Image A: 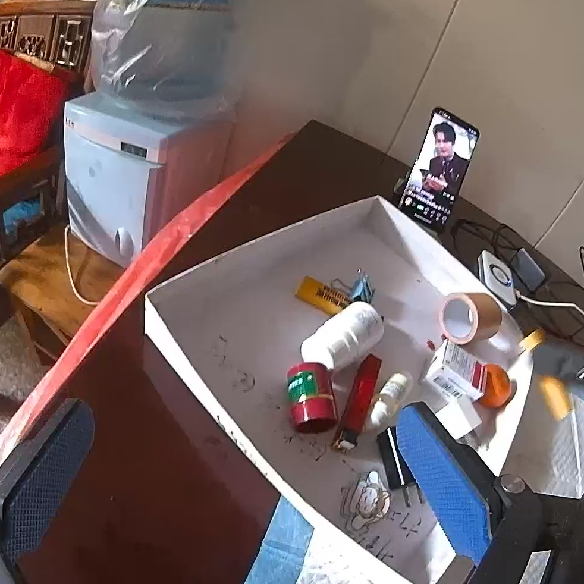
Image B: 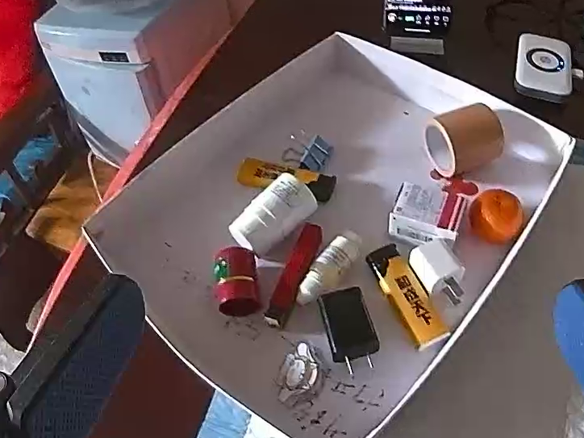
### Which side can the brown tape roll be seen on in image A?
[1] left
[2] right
[2]

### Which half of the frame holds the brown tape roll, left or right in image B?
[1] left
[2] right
[2]

